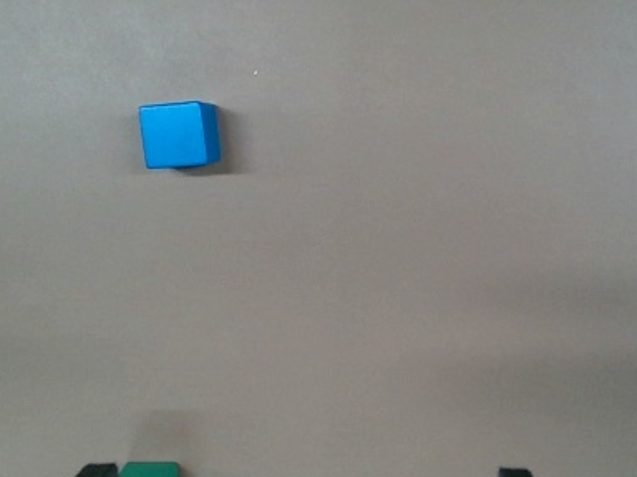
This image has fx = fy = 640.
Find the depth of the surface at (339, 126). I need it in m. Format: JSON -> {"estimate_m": 0.54}
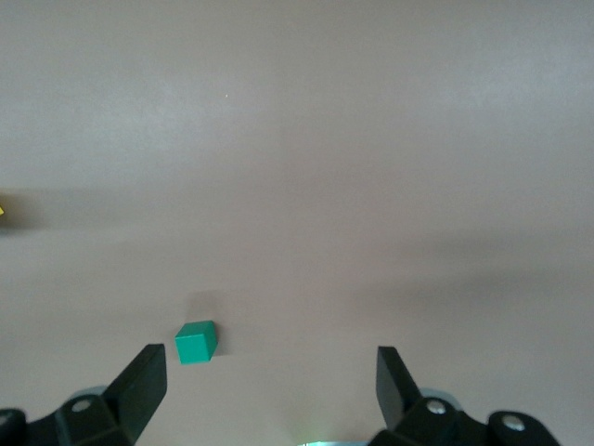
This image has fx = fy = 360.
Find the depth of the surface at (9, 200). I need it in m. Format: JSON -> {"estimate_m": 0.58}
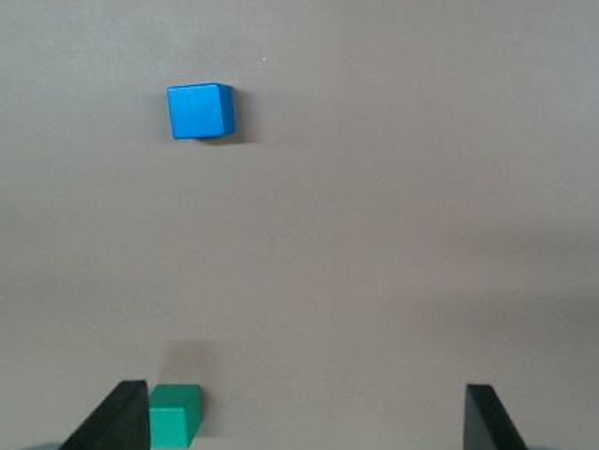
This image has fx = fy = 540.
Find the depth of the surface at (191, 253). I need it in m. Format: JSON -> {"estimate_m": 0.59}
